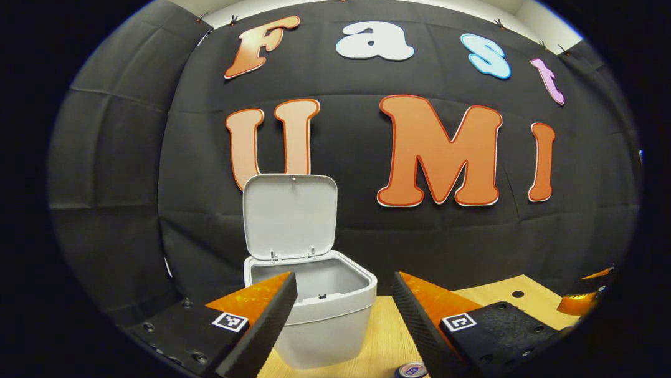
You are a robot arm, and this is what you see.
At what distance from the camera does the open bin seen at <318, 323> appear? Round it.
9 inches, roughly.

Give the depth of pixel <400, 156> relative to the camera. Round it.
Pixel <400, 156> sits about 18 inches away.

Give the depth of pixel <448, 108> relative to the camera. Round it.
The camera is 17 inches from pixel <448, 108>.

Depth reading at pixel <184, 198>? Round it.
23 inches.

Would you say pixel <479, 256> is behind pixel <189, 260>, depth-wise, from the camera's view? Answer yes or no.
No

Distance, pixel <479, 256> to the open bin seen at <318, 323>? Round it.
Around 21 inches, point to point.

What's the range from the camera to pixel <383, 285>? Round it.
Roughly 22 inches.

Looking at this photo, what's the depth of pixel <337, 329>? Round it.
Its depth is about 10 inches.

